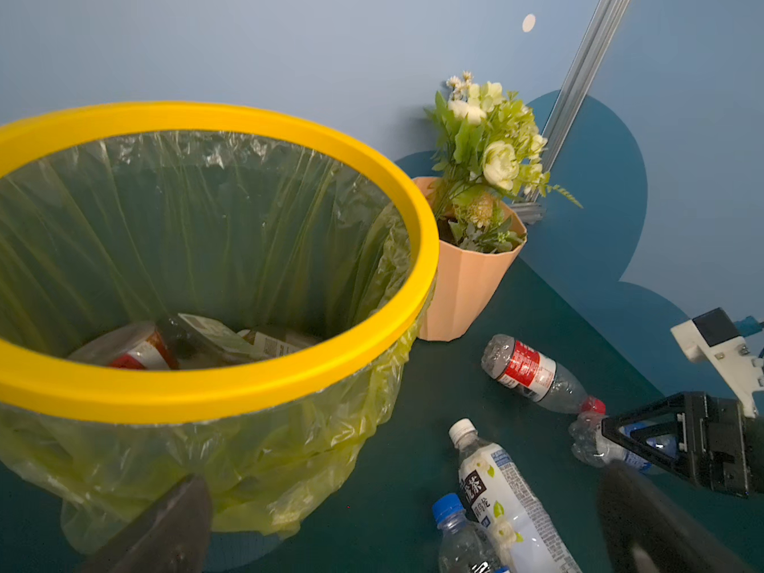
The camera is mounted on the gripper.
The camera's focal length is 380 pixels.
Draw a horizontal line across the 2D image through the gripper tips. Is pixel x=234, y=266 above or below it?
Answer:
above
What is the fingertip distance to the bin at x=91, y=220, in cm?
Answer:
29.0 cm
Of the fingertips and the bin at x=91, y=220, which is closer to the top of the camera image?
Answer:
the bin at x=91, y=220
